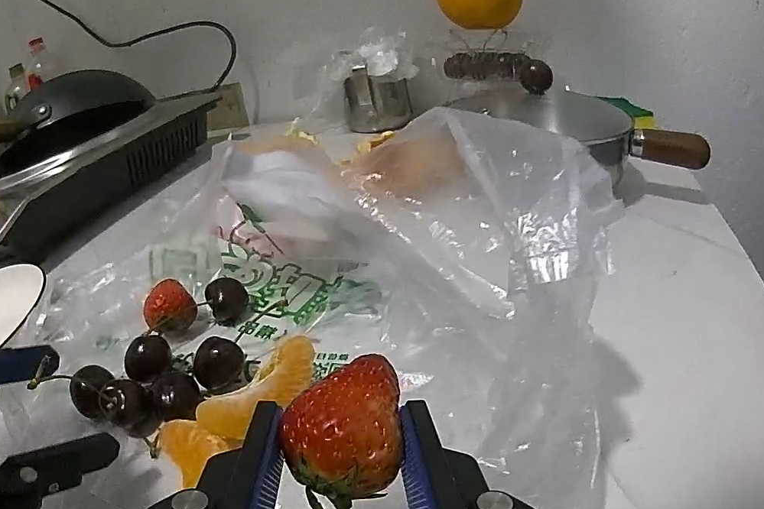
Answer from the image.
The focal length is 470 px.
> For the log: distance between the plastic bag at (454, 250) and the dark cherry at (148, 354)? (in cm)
16.9 cm
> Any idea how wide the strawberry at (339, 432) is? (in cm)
3.0 cm
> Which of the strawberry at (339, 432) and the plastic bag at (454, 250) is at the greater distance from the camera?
the plastic bag
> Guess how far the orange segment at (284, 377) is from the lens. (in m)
0.209 m
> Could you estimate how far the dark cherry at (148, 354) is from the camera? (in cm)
24.2 cm
